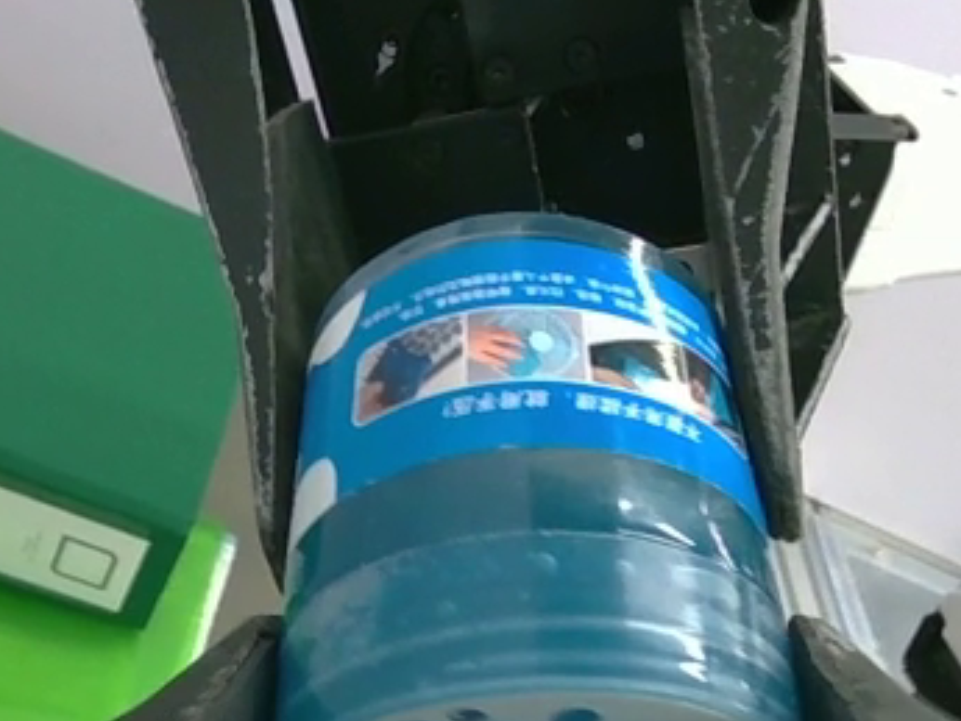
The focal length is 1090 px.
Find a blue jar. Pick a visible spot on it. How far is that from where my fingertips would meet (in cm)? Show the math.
Where the fingertips would meet: pixel (541, 645), depth ≈ 14.9 cm
Blue jar: pixel (536, 663), depth ≈ 10.5 cm
Forward = object depth − fingertip depth = 10.5 − 14.9 = -4.4 cm
Right of the fingertips ≈ -0.1 cm
Down from the fingertips ≈ -0.4 cm
Straight-line distance = √(forward² + right² + down²) = √((-4.4)² + (-0.1)² + (-0.4)²) = 4.4 cm
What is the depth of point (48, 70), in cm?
71.4
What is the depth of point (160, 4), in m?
0.17
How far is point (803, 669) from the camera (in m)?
0.13
